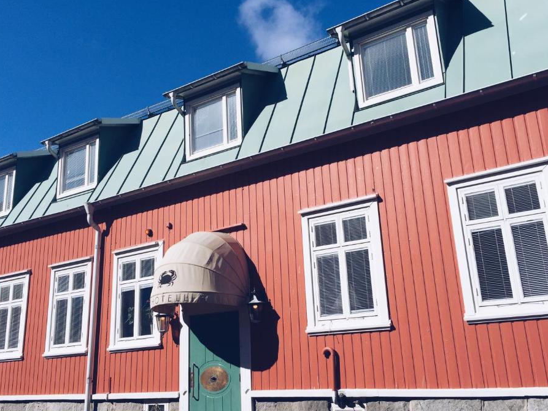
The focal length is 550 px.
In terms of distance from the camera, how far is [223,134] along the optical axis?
37.2 feet

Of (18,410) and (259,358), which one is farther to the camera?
(18,410)

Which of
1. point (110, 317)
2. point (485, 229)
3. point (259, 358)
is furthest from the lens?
point (110, 317)

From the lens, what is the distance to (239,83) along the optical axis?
11354 mm

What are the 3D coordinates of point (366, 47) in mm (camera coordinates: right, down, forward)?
(1676, -2875, 10069)

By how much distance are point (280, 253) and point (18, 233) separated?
796 cm

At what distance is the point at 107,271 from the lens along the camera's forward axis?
11.9 m

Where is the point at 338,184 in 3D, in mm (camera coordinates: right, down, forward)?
(1093, -348, 9343)

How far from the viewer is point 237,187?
34.6 ft

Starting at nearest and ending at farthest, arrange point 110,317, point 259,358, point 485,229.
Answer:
point 485,229 < point 259,358 < point 110,317

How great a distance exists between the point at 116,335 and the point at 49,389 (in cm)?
223

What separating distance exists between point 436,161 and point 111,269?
7170 mm

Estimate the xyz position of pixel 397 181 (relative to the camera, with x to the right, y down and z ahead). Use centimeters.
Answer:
(197, -38, 876)

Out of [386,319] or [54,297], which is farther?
[54,297]

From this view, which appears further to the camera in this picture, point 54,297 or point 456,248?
point 54,297

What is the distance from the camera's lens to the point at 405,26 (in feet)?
31.7

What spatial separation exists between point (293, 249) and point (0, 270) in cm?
868

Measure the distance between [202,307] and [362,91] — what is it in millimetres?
4809

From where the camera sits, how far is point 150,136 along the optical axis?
519 inches

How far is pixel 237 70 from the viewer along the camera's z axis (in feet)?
36.8

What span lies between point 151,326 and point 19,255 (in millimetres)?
4976

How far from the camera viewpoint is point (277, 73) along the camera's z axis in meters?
11.7

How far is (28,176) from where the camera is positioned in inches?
598
